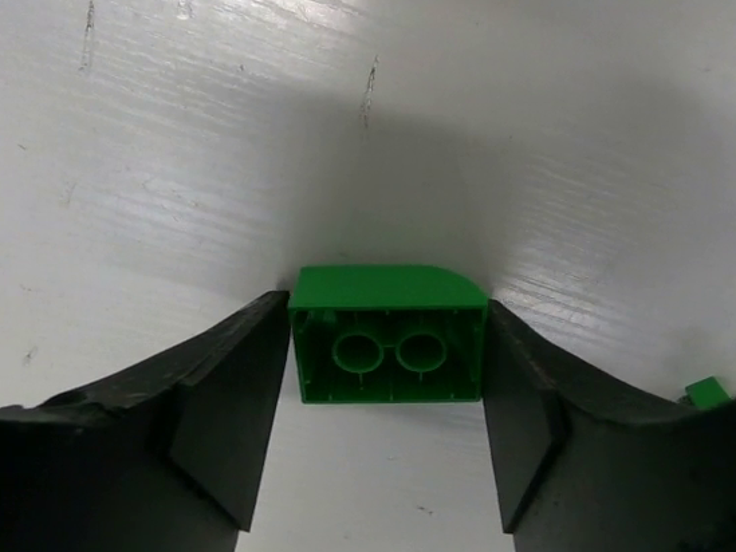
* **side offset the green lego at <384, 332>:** 0.2 centimeters right
